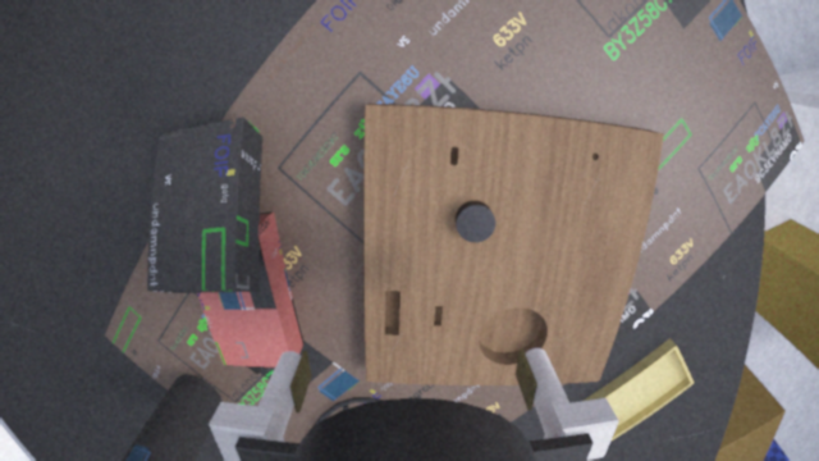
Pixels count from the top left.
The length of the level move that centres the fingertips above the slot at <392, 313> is 37 mm.
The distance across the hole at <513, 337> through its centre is 50 mm.
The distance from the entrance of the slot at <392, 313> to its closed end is 10 mm.
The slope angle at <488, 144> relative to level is 0°.
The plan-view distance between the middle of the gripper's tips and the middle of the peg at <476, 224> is 49 mm.
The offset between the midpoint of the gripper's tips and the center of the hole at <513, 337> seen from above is 89 mm.
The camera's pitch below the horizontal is 69°.
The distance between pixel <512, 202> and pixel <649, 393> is 257 mm.
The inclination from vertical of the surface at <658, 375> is 90°.
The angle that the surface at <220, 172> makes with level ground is 31°.
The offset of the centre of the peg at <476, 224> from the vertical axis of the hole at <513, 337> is 95 mm.
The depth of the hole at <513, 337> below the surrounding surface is 15 mm.
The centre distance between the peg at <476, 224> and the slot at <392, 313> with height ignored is 84 mm.
